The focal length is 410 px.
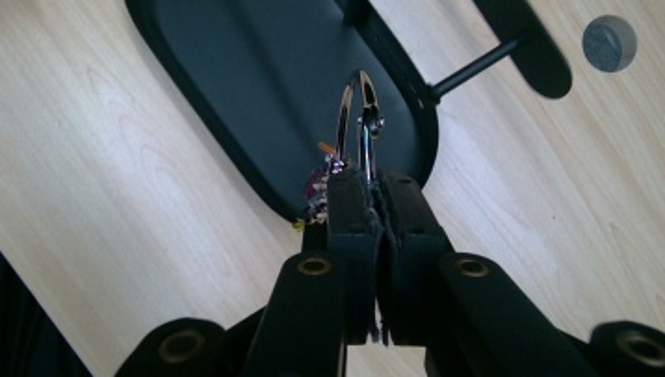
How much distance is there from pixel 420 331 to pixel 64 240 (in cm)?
33.7

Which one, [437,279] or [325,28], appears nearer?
[437,279]

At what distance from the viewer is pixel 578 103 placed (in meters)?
0.35

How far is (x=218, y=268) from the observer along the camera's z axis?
1.086 feet

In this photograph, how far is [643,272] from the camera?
35.1 cm

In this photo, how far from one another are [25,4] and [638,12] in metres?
0.51

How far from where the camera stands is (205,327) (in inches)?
2.39

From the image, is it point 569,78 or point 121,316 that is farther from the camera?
point 121,316

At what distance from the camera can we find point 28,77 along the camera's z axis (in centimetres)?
32.2

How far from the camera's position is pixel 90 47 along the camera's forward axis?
0.32 m

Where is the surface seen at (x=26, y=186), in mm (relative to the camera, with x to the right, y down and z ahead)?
(-245, -1, 323)

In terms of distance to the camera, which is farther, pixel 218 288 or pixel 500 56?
pixel 218 288

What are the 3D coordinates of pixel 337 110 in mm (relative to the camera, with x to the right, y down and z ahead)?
(4, -64, 334)

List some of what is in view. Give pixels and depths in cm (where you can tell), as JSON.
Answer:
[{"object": "ring", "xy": [365, 121]}, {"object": "rack", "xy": [476, 65], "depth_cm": 15.4}]

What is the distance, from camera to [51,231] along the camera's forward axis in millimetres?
324

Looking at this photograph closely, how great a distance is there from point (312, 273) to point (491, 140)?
31.0 centimetres

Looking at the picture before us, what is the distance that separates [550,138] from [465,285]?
32.8cm

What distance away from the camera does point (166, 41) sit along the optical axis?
32.7cm
